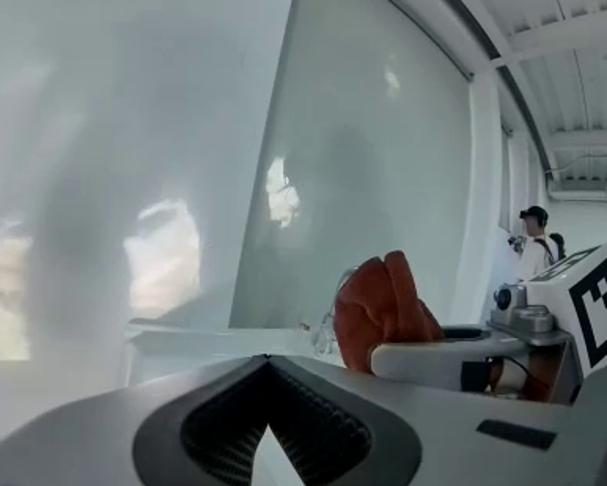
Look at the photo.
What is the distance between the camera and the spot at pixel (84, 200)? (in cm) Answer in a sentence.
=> The spot at pixel (84, 200) is at a depth of 37.3 cm.
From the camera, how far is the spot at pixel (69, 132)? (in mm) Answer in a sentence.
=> Relative to the camera, the spot at pixel (69, 132) sits at a depth of 337 mm.
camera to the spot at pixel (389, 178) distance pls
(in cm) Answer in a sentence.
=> The spot at pixel (389, 178) is at a depth of 110.0 cm.
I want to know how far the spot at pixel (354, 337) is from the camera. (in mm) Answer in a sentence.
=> The range from the camera to the spot at pixel (354, 337) is 198 mm.
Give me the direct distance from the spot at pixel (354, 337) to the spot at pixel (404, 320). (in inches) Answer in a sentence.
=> In the real scene, the spot at pixel (354, 337) and the spot at pixel (404, 320) are separated by 2.0 in, point to point.
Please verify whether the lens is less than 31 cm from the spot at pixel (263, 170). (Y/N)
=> N.
